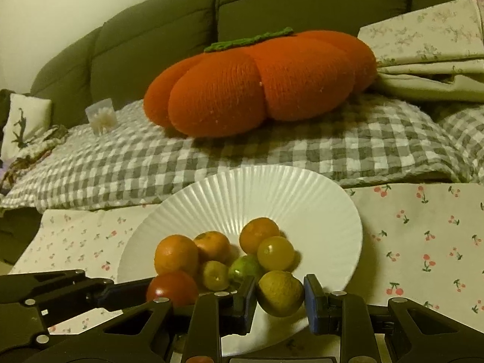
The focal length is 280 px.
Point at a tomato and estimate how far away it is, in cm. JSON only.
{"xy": [172, 289], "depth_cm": 16.5}
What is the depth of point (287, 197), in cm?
27.1
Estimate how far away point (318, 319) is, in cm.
9.5
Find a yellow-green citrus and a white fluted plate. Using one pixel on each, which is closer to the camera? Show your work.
Yellow-green citrus: pixel (282, 293), depth: about 12.8 cm
White fluted plate: pixel (282, 196), depth: about 27.6 cm
Depths: 12.8 < 27.6
Closer: yellow-green citrus
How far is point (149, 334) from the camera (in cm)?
6.6
